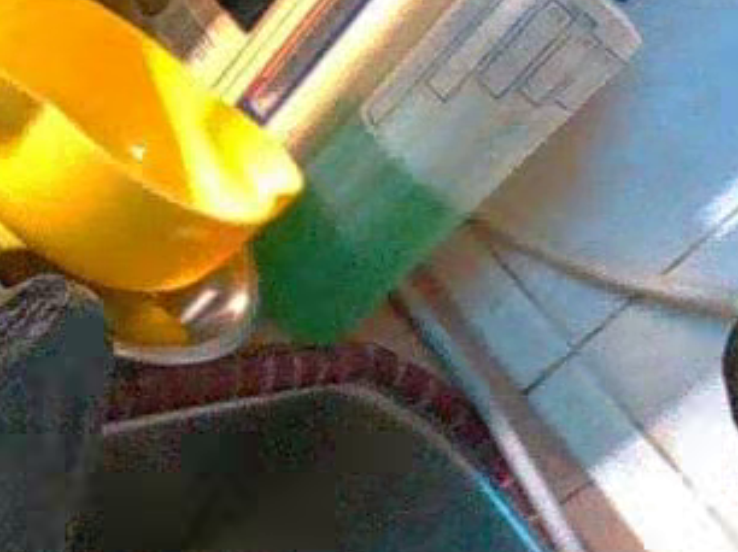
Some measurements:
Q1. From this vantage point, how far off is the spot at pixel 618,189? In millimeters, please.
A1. Approx. 506 millimeters.

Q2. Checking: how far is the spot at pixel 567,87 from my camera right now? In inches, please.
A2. Approx. 13 inches.

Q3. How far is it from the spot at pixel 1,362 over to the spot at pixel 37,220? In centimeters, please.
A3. Approx. 20 centimeters.

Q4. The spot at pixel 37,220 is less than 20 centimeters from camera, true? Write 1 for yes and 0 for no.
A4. 0

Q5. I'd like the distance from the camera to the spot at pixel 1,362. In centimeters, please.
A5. Approx. 8 centimeters.

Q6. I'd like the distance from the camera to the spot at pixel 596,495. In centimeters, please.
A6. Approx. 50 centimeters.

